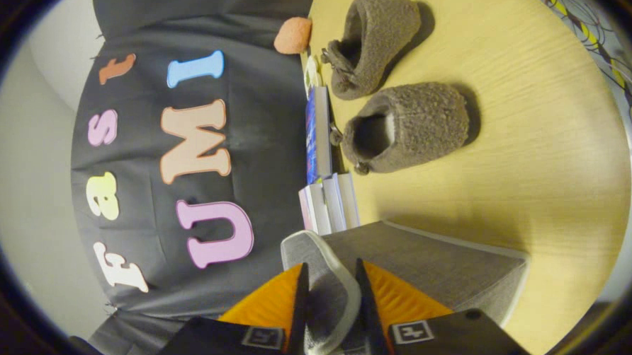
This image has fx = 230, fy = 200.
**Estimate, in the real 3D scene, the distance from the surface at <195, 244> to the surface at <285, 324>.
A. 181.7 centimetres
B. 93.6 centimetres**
B

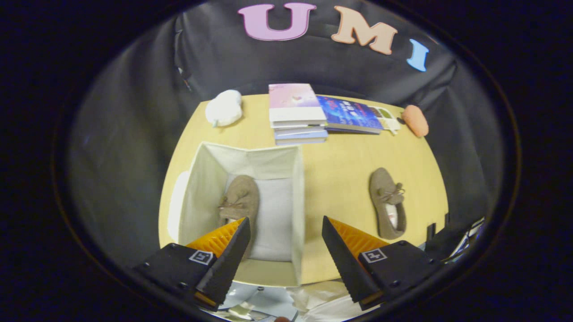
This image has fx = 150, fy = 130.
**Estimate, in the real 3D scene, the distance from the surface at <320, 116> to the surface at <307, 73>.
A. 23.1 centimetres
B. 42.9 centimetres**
B

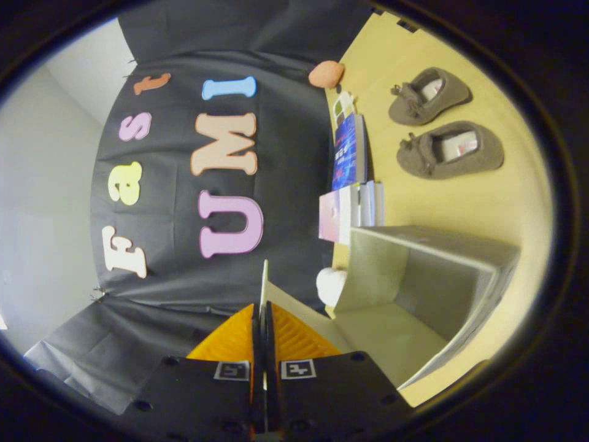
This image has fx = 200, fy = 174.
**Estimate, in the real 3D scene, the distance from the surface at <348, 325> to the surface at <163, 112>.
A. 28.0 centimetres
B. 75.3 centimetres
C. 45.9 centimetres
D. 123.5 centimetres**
D

